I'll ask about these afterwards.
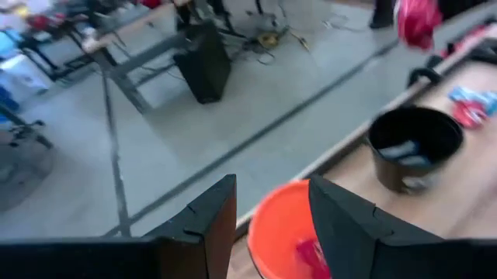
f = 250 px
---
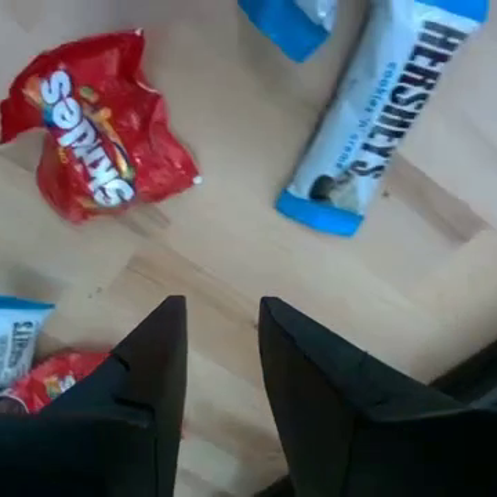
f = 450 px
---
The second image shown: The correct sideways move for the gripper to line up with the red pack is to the left.
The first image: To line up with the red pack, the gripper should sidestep right.
